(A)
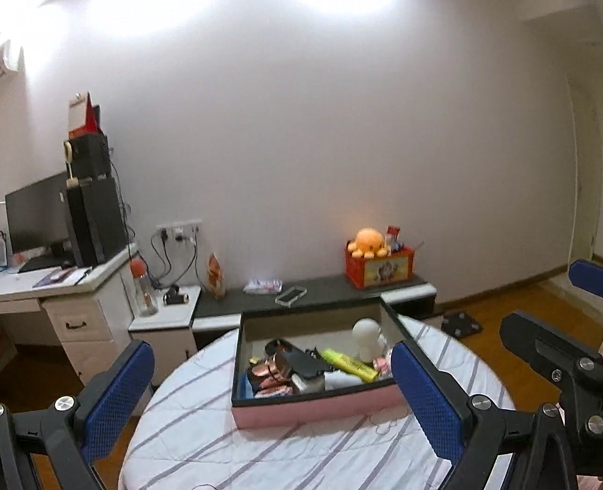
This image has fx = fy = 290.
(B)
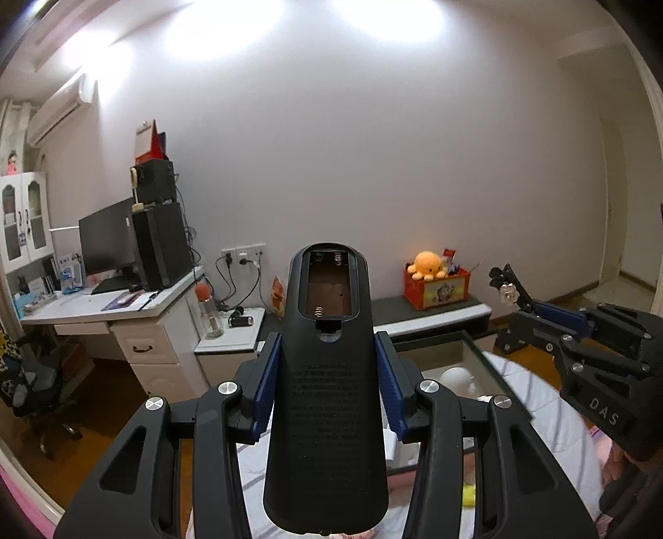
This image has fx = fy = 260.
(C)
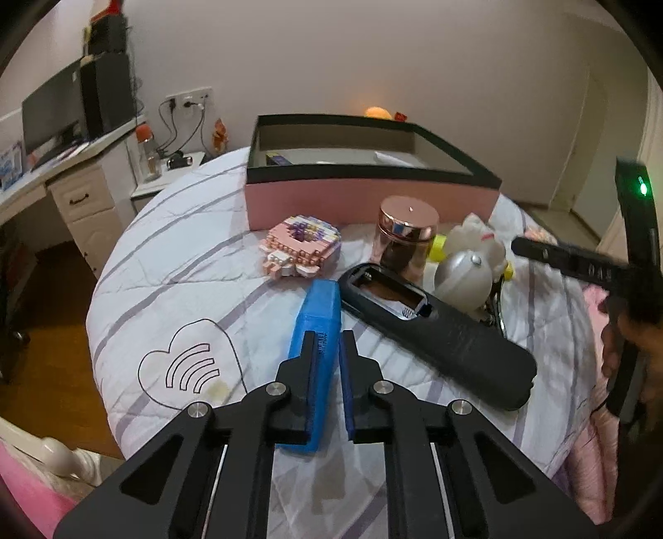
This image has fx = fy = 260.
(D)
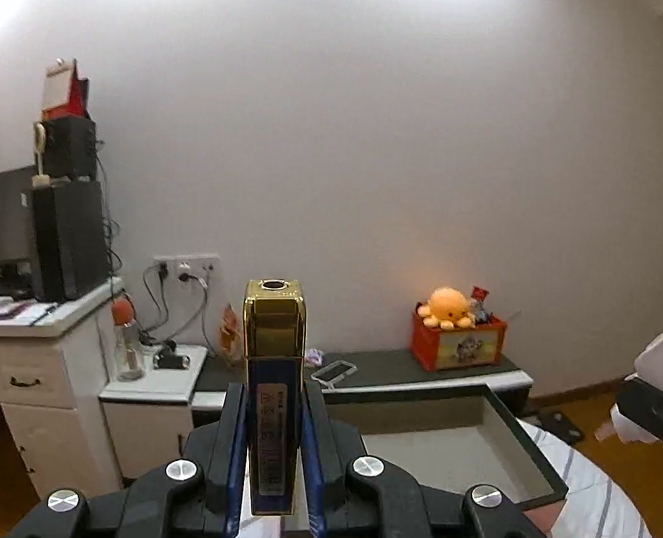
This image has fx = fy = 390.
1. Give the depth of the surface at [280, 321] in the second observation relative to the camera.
About 4.3 feet.
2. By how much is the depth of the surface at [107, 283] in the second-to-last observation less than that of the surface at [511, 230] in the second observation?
4.0 feet.
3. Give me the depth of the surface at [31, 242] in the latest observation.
About 3.0 feet.
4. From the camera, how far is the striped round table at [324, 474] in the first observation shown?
About 0.8 feet.
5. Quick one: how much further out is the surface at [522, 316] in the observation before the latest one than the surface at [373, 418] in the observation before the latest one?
About 0.3 feet.
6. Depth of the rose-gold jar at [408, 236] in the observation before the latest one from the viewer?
About 0.5 feet.
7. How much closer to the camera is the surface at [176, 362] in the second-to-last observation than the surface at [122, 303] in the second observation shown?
2.3 feet.
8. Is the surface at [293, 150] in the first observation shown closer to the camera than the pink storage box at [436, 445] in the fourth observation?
Nope.
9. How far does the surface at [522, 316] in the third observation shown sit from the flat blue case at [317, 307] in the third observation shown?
About 0.6 feet.
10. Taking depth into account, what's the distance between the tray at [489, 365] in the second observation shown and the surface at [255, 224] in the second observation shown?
About 3.9 feet.
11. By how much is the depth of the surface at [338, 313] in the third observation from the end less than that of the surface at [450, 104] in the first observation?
4.4 feet.
